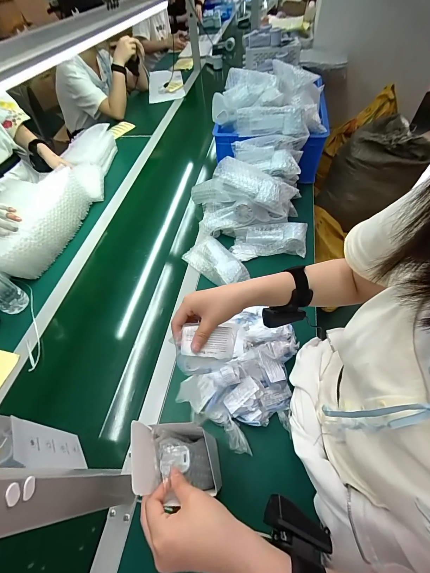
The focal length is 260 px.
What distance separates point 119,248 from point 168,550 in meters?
1.699

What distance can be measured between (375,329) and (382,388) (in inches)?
2.09

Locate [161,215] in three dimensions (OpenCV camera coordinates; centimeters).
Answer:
(-38.6, -51.0, 189.2)

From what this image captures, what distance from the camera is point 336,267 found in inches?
16.07

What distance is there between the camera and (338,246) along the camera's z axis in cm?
142.1

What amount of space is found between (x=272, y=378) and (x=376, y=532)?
0.772 ft

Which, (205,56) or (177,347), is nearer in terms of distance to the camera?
(177,347)

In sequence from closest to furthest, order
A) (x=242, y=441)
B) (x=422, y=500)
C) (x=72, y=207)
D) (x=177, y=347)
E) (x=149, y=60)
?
(x=422, y=500)
(x=177, y=347)
(x=242, y=441)
(x=72, y=207)
(x=149, y=60)

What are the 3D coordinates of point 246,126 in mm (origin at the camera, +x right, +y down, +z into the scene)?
(89, -458, 753)

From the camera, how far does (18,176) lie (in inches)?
33.97

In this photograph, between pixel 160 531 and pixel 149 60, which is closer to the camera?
pixel 160 531

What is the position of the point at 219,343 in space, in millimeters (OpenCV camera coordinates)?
(6, 80, 369)

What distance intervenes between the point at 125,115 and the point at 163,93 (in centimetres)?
23.3

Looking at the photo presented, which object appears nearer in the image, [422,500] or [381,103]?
[422,500]

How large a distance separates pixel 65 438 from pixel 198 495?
12.60 inches

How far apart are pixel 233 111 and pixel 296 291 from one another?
26.15 inches

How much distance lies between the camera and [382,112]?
56.30 inches

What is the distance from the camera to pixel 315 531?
0.285 metres

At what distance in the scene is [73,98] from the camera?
128.0 centimetres

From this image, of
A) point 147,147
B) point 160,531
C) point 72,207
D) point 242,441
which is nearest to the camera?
point 160,531

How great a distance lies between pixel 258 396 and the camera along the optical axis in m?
0.485

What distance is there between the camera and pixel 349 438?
0.272 m

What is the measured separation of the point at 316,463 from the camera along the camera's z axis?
1.204ft
